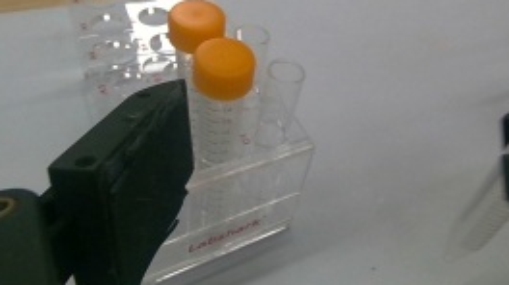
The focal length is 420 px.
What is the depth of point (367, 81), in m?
0.336
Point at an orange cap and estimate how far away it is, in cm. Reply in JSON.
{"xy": [224, 56], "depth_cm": 14.0}
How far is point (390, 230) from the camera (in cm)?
24.3
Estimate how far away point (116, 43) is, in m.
0.211
